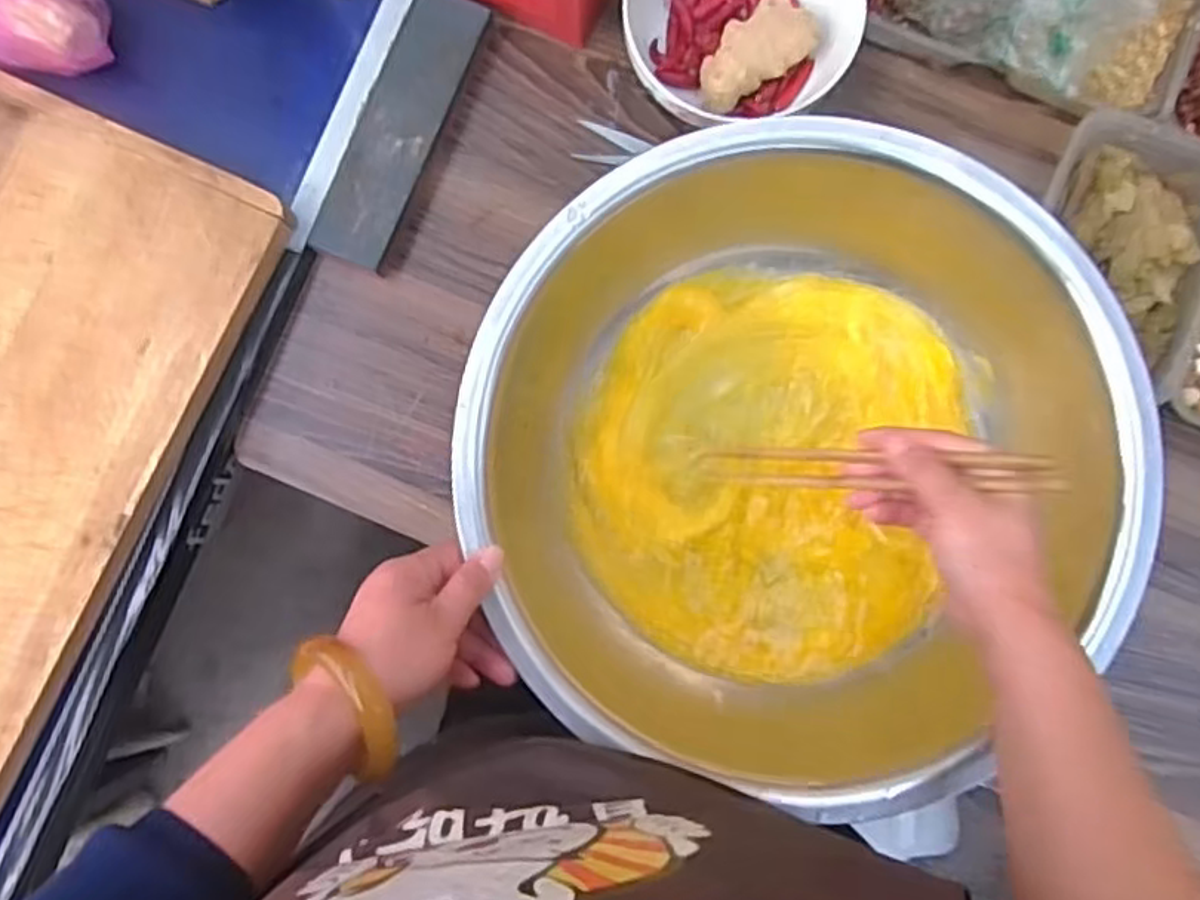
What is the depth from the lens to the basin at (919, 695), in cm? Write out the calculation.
Edge pixels: (450, 471), (1164, 471)
Actual size parallel to the image plane ≈ 43.8 cm
Size in pixels = 1164 − 450 = 714 px
Focal length ≈ 880 px
Depth = focal length × actual size / size in pixels = 880 × 43.8 / 714 = 54.0 cm
